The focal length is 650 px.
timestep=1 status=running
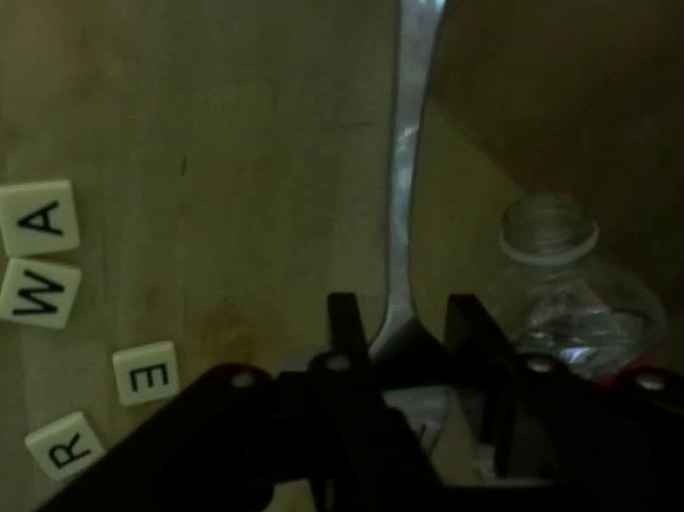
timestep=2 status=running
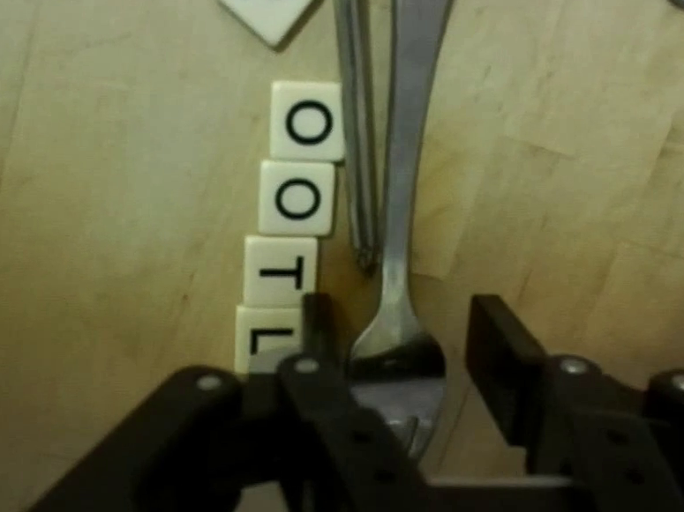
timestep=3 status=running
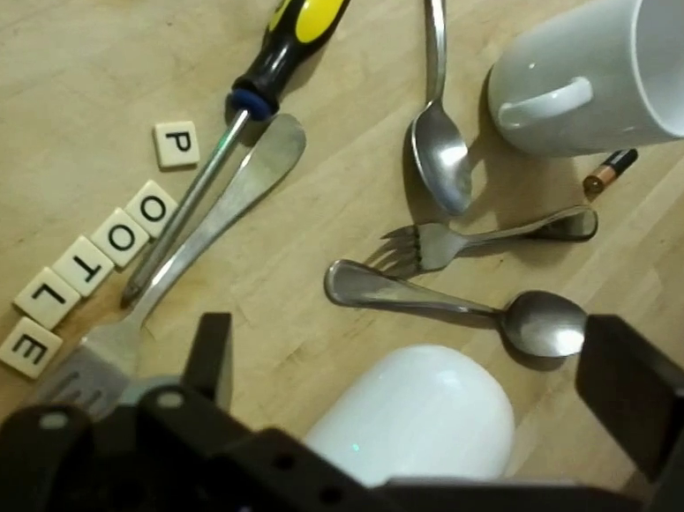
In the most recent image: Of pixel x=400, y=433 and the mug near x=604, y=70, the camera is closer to pixel x=400, y=433.
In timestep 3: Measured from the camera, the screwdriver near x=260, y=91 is 28.4 centimetres away.
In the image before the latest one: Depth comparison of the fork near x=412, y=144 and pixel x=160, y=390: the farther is the fork near x=412, y=144.
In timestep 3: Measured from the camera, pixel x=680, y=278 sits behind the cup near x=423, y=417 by 24.1 centimetres.
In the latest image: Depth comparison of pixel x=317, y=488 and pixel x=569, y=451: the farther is pixel x=569, y=451.
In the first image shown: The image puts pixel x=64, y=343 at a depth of 18.1 centimetres.
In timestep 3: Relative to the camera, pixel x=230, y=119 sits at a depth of 29.8 centimetres.
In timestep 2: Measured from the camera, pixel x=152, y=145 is 15.3 centimetres away.
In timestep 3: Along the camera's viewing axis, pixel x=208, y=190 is 29.1 centimetres out.
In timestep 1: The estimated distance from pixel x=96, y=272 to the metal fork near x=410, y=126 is 9.4 centimetres.
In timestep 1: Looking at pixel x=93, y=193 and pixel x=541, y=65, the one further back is pixel x=541, y=65.
